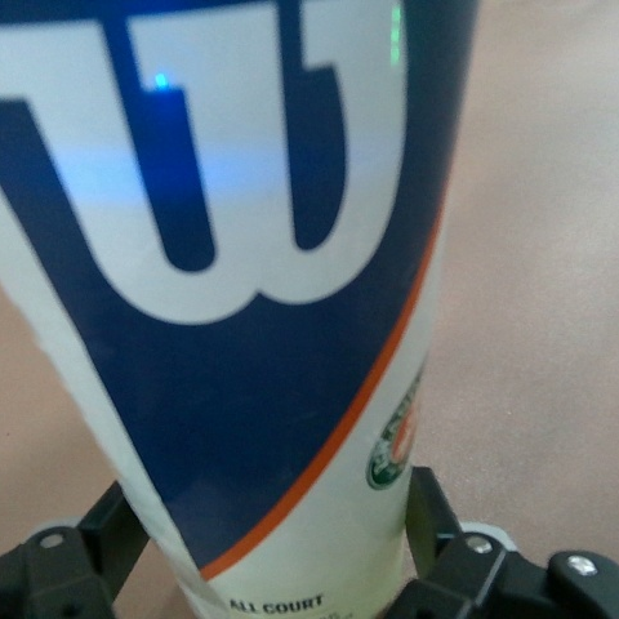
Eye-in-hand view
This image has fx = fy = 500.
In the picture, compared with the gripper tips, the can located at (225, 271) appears higher.
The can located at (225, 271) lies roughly 120 mm from the fingertips.
